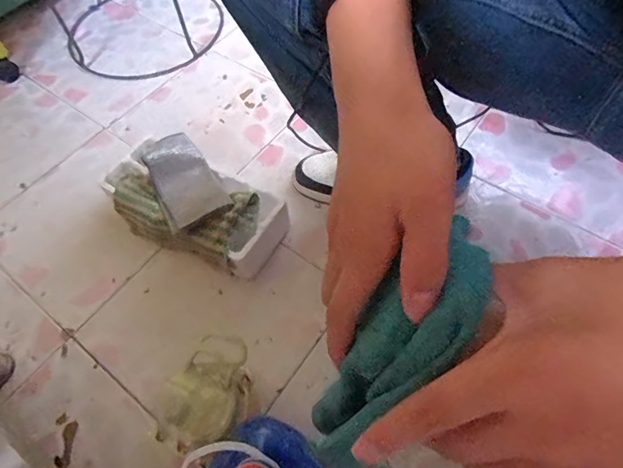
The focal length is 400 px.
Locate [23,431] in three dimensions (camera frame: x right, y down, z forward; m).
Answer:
(-0.377, 0.259, 0.519)

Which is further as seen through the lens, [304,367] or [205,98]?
[205,98]

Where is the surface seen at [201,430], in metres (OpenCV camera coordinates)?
(-0.110, 0.195, 0.393)

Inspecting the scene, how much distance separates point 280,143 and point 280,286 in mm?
289

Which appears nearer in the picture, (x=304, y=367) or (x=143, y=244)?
(x=304, y=367)

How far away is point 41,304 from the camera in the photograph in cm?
62.2

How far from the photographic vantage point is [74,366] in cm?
56.6

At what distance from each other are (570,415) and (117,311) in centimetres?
59.7

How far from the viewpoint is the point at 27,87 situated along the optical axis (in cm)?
85.3

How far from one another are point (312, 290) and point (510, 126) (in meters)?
0.488

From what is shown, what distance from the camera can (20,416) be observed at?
529 millimetres

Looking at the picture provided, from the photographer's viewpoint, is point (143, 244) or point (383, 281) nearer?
point (383, 281)

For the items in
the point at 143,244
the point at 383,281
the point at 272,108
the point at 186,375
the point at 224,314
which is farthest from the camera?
the point at 272,108

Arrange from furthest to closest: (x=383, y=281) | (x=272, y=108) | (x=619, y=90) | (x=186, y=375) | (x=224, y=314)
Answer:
1. (x=272, y=108)
2. (x=224, y=314)
3. (x=186, y=375)
4. (x=619, y=90)
5. (x=383, y=281)

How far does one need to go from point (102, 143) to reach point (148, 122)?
3.80 inches

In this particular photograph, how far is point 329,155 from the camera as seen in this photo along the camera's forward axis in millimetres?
657

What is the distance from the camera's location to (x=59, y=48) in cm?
93.3

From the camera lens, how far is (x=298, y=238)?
0.640 meters

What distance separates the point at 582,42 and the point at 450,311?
0.285 m

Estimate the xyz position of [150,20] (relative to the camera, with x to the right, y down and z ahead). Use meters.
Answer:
(-0.392, -0.522, 0.968)

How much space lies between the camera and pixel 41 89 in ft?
2.787

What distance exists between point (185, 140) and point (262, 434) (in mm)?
452

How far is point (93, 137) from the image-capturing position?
780 mm
